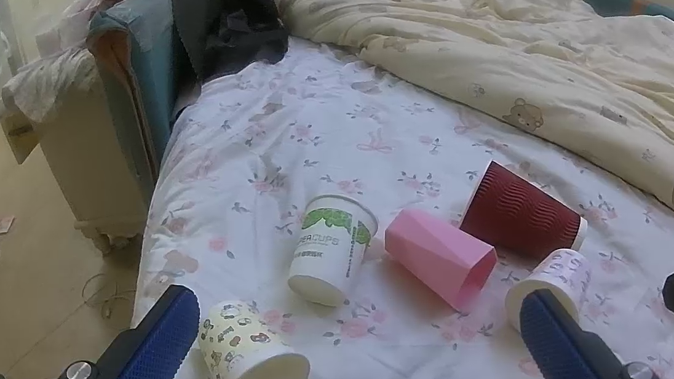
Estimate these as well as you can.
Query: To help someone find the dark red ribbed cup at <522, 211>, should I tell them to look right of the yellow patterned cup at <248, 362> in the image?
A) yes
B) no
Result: A
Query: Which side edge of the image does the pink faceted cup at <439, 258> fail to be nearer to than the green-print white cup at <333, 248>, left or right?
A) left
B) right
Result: A
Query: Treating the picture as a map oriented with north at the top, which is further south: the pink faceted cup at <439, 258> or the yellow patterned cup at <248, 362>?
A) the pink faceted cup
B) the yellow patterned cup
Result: B
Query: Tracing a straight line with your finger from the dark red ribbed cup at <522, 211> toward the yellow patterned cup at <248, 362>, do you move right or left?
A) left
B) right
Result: A
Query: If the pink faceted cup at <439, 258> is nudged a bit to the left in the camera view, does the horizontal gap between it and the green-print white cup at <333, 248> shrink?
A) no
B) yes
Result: B
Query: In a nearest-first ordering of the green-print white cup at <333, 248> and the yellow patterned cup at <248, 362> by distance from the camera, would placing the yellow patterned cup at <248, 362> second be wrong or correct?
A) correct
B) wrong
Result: B
